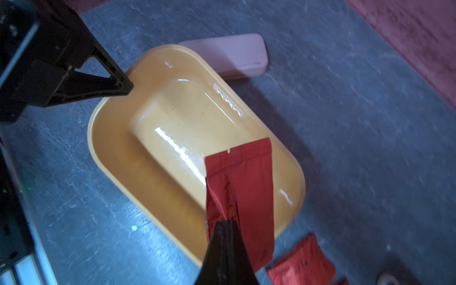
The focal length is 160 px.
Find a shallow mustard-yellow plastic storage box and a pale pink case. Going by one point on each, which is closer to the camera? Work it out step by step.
Shallow mustard-yellow plastic storage box: pixel (182, 118), depth ≈ 23.9 cm
Pale pink case: pixel (235, 54), depth ≈ 28.5 cm
Depths: 23.9 < 28.5
Answer: shallow mustard-yellow plastic storage box
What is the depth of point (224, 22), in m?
0.335
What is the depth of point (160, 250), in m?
0.238
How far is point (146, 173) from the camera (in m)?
0.226
